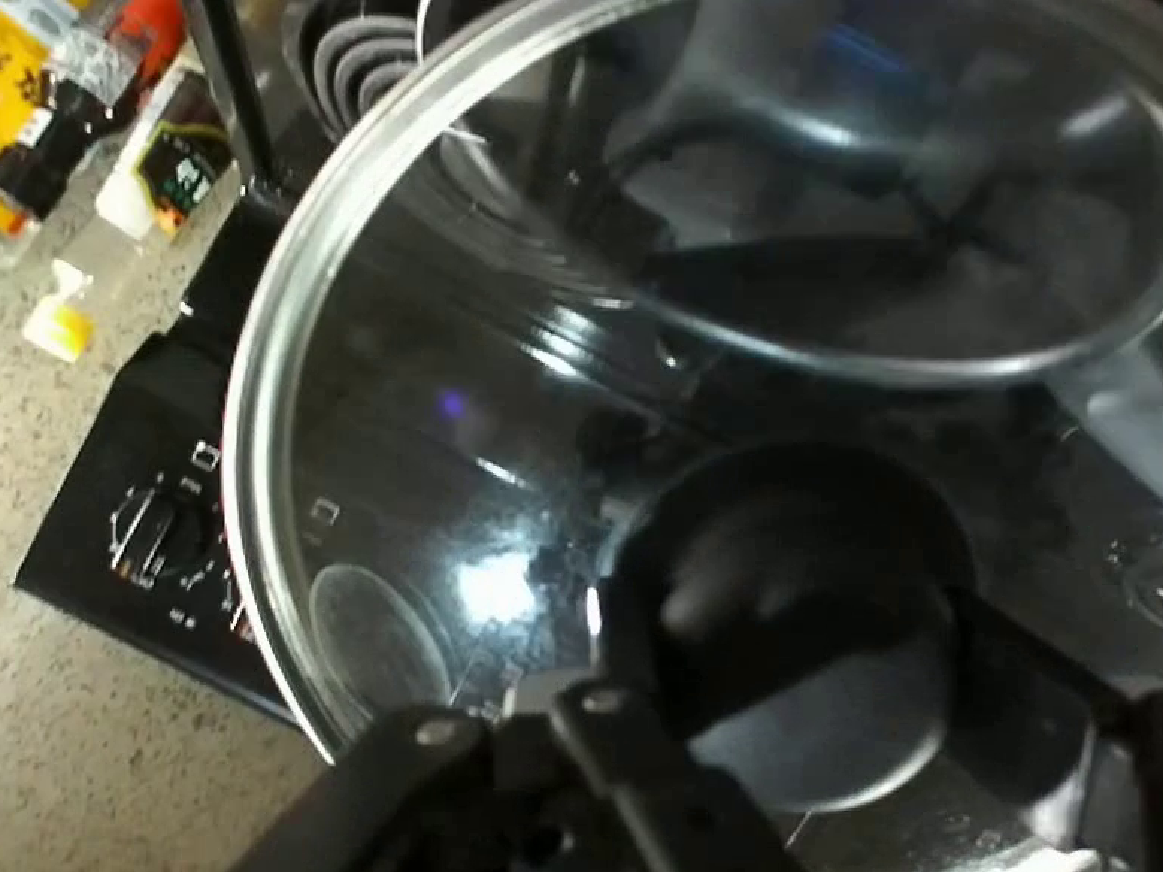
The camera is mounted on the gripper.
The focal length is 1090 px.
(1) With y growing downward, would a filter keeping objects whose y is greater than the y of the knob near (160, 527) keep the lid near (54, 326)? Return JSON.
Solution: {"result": "no"}
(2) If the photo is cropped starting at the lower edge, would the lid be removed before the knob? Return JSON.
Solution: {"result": "no"}
